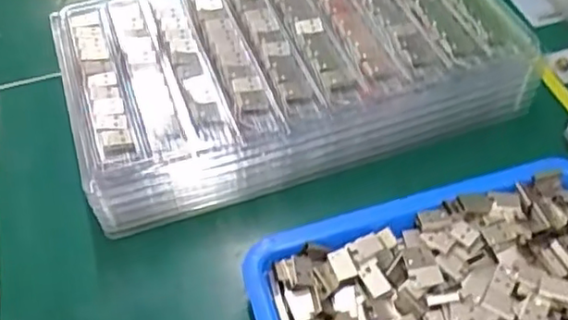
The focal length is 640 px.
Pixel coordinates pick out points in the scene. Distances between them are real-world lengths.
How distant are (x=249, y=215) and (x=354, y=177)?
75 mm

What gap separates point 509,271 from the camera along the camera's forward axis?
351 millimetres

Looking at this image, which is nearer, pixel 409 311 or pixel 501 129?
pixel 409 311

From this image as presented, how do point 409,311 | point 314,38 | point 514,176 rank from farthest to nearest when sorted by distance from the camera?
point 314,38, point 514,176, point 409,311

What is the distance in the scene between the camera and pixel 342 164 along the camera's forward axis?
41.3cm

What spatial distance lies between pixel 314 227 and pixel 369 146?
0.07 meters

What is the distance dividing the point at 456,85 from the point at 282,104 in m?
0.11

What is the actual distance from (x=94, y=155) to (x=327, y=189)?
15.1 cm

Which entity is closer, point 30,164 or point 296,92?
point 296,92

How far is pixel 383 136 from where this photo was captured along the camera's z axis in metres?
0.41

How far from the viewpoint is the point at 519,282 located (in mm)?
346

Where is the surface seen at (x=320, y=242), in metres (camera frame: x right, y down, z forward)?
(0.021, 0.047, 0.361)

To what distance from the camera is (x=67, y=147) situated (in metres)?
0.45

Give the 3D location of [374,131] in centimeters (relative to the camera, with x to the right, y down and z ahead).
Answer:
(5.7, -1.8, 39.8)

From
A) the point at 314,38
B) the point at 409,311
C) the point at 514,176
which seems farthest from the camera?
the point at 314,38

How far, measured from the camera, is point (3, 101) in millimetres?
470

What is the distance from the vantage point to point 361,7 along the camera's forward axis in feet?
1.42

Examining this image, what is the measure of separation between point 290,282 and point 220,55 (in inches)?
6.05

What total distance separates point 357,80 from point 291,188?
0.266ft

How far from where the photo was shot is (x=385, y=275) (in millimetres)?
355

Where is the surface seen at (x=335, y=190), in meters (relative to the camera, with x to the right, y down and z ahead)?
(0.034, 0.021, 0.426)

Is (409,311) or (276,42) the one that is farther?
(276,42)

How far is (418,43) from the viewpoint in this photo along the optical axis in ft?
1.36
